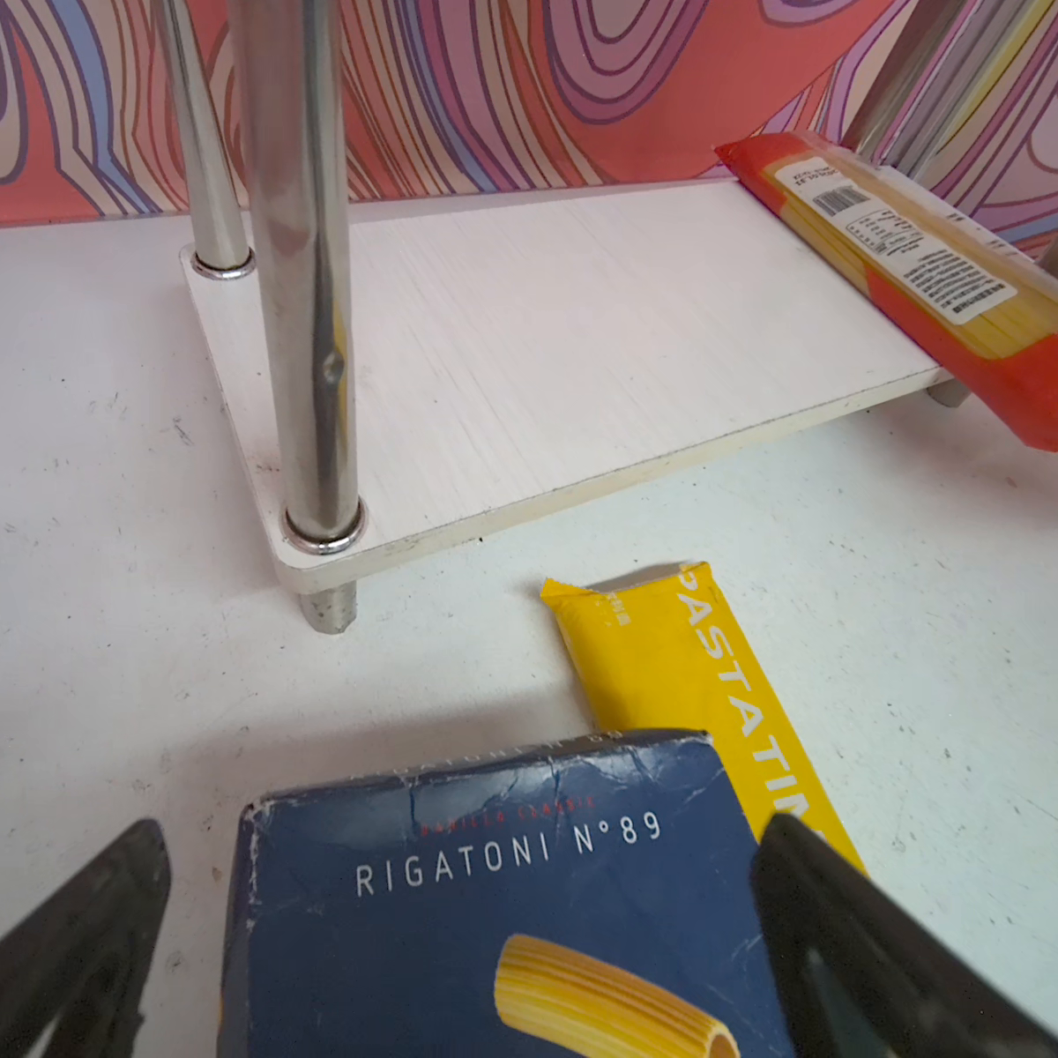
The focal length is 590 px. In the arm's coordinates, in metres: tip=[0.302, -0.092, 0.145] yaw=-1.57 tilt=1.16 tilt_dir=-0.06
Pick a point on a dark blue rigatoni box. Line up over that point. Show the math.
Dark blue rigatoni box: pixel (507, 901)
Where the gripper would land: (414, 928)
Gap right in the image ≈ 0.024 m
Gap up in the image ≈ 0.005 m
Image right, in the arm's axes = (cos(yaw), sin(yaw)) = (cos(-1.57), sin(-1.57)) = (0.001, -1.000)
Image up, in the arm's axes = (-sin(yaw), cos(yaw)) = (1.000, 0.001)
Move = gap right × image right + gap up × image up = 0.024 × (0.001, -1.000) + 0.005 × (1.000, 0.001) = (0.005, -0.024) m
New position = tip + move = (0.302, -0.092) + (0.005, -0.024) = (0.307, -0.116) m
Length of the move = √(0.005² + (-0.024)²) = 0.025 m
Lined up before the move (within 0.02 m)? 0.025 ≥ 0.02, so no
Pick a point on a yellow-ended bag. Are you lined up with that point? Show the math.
Yellow-ended bag: pixel (659, 651)
Where the gripper would land: (414, 928)
Gap right in the image ≈ 0.101 m
Gap up in the image ≈ 0.095 m
Image right, in the arm's axes = (cos(yaw), sin(yaw)) = (cos(-1.57), sin(-1.57)) = (0.001, -1.000)
Image up, in the arm's axes = (-sin(yaw), cos(yaw)) = (1.000, 0.001)
Move = gap right × image right + gap up × image up = 0.101 × (0.001, -1.000) + 0.095 × (1.000, 0.001) = (0.095, -0.101) m
New position = tip + move = (0.302, -0.092) + (0.095, -0.101) = (0.397, -0.193) m
Length of the move = √(0.095² + (-0.101)²) = 0.139 m
Lined up (within 0.02 m)? 0.139 ≥ 0.02, so no
